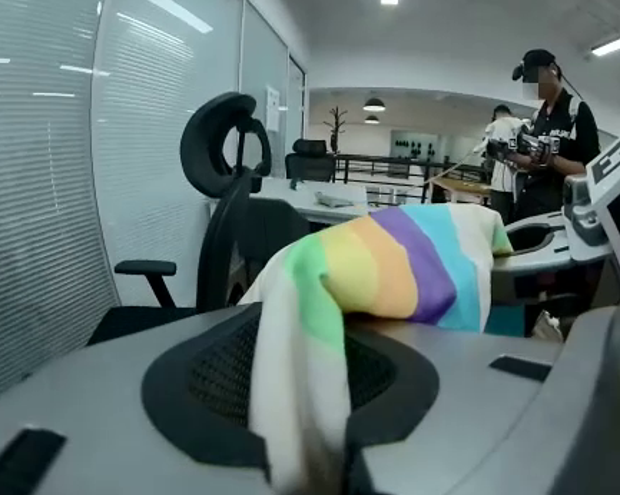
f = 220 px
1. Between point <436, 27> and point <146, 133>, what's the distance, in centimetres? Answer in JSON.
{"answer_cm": 411.0}
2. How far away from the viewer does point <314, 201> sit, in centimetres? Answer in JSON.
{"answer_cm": 128.0}
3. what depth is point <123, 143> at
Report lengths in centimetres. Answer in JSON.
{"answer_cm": 62.9}
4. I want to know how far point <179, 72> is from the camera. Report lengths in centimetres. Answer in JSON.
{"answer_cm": 74.7}
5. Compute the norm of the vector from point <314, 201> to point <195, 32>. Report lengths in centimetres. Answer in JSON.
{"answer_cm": 123.3}
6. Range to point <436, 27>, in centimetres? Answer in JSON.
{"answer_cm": 203.8}
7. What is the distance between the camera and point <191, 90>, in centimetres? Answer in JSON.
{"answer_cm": 86.7}
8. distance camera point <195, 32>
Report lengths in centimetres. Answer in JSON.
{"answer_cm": 71.3}
